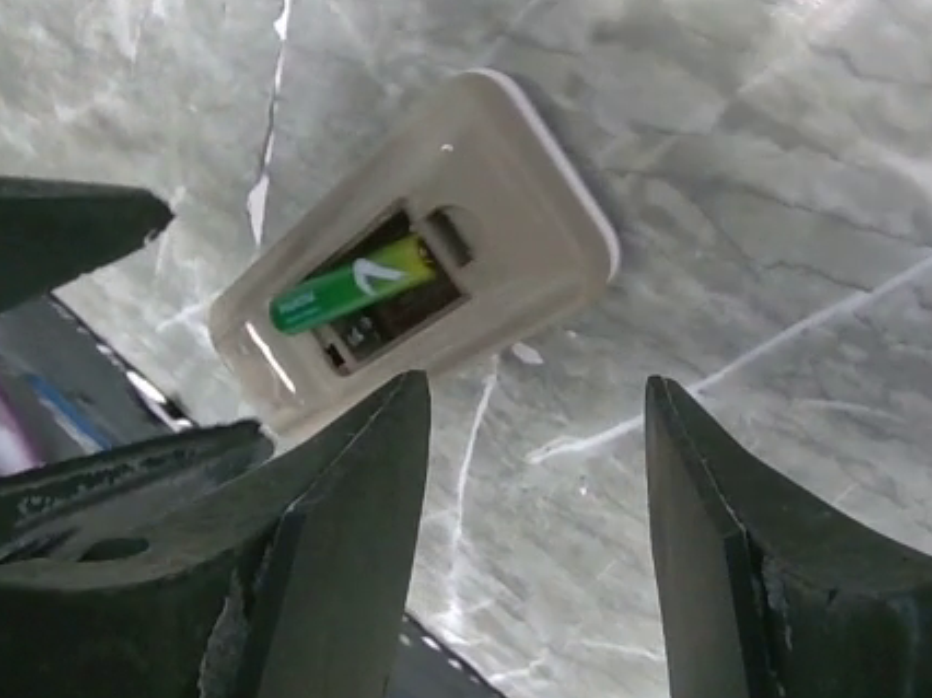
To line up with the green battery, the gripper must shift left.
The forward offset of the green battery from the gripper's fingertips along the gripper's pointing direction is 3.5 centimeters.
